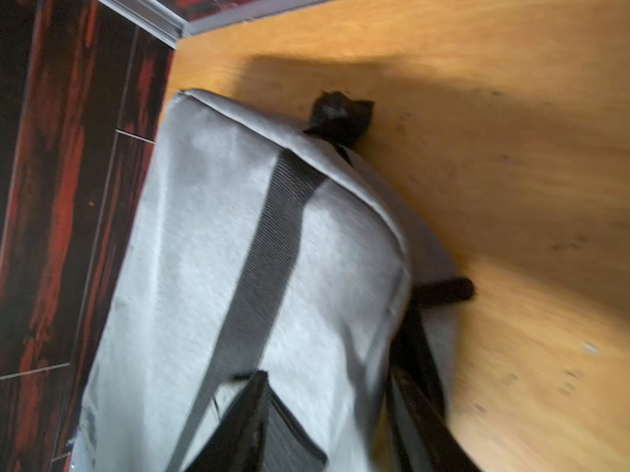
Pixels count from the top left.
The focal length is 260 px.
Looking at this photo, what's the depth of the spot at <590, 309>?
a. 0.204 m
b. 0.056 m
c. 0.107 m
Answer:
c
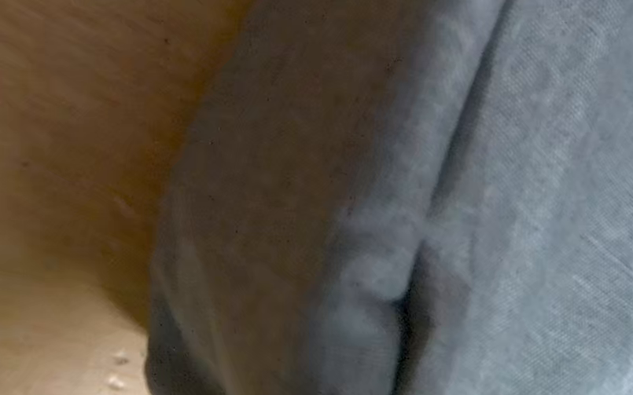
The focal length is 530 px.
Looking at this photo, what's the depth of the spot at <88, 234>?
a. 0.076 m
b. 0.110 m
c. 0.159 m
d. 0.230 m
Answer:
b
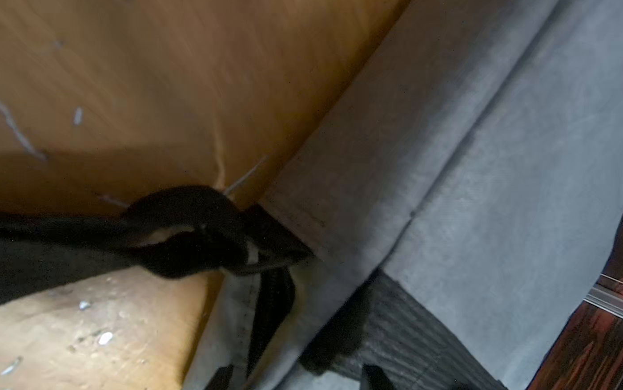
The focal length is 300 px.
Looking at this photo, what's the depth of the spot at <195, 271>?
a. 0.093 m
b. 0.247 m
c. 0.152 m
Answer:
a
